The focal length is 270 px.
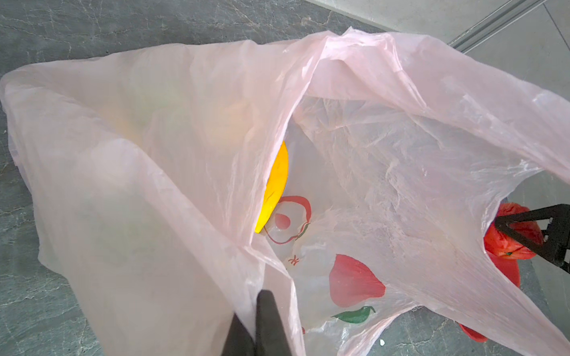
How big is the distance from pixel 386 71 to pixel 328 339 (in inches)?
8.53

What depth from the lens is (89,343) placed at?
22.7cm

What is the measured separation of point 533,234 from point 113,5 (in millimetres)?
623

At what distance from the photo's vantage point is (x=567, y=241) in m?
0.35

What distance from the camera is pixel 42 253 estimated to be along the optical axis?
223mm

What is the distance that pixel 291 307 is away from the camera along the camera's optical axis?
0.320ft

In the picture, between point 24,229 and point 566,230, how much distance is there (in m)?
0.57

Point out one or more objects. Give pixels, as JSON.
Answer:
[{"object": "thin translucent pale-pink plastic bag", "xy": [164, 129]}]

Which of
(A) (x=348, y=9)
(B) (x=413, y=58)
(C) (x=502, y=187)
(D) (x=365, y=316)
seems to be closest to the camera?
(B) (x=413, y=58)

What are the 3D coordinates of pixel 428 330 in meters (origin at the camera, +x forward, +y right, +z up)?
(0.435, 0.205, -0.206)

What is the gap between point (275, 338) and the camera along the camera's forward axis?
0.07 m

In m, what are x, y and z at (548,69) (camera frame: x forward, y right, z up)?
(0.658, 0.590, 0.233)

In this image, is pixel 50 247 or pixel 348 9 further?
pixel 348 9

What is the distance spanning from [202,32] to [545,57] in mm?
768

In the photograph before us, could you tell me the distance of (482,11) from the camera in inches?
27.21

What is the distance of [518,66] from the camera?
70.1cm

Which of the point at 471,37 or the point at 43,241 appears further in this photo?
the point at 471,37

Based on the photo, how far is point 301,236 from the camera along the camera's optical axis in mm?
333
